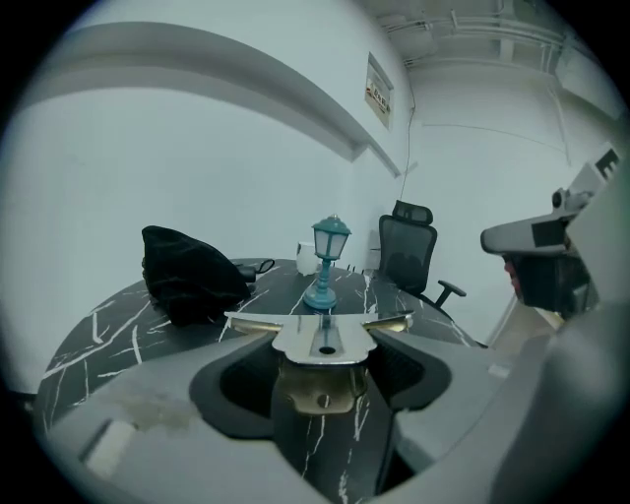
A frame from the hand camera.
distance between the surface at [417, 259] and the surface at [185, 193] (metres): 1.39
depth reading for the surface at [437, 257] (metres): 1.21
the surface at [269, 218] z distance from camera (metres): 0.65
straight-line distance the surface at [269, 218] to the surface at [407, 228] (metres): 0.99
deeper object, the surface at [262, 199] vs the surface at [417, 259]: surface at [417, 259]
shallower of the surface at [185, 193] and the surface at [416, 148]: surface at [185, 193]
the surface at [407, 228] distance from viewpoint (metres): 1.04
